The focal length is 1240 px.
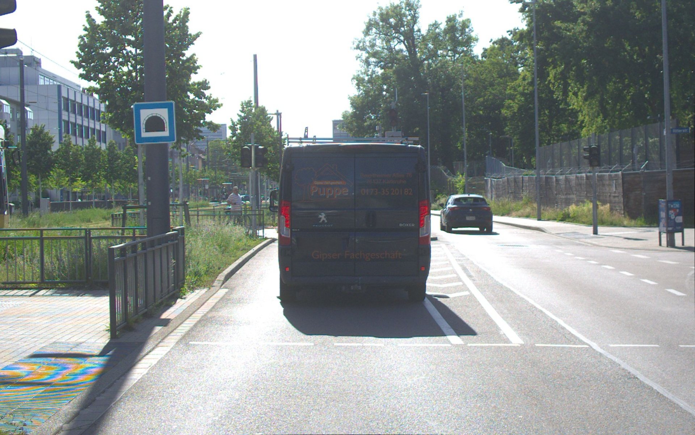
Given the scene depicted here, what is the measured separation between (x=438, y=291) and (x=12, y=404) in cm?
1091

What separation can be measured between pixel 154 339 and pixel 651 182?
3725 cm

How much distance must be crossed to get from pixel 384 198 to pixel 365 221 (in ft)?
1.25

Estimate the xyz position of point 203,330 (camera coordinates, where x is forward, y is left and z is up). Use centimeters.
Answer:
(1381, 157, -130)

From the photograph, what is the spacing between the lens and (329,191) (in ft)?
51.8

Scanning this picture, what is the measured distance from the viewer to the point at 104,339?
12.8 metres

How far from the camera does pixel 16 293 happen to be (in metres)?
18.9

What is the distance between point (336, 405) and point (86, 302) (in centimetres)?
898

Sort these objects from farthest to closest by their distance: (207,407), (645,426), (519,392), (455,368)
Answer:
(455,368) > (519,392) > (207,407) > (645,426)

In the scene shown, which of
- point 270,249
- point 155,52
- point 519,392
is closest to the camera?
point 519,392

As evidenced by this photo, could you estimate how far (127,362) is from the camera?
36.2 feet

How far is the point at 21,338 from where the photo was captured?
42.6 feet

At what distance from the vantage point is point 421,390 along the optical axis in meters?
9.88

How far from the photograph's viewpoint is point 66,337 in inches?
512

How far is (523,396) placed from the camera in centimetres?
955

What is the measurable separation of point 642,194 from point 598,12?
2034cm

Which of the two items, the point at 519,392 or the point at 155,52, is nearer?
the point at 519,392

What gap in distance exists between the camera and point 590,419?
8.62 m

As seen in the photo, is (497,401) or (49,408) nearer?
(49,408)

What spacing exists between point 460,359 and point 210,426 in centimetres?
396

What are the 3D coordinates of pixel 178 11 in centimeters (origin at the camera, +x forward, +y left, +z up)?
(2810, 377, 453)

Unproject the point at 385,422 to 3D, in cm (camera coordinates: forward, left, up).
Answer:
(860, -28, -144)
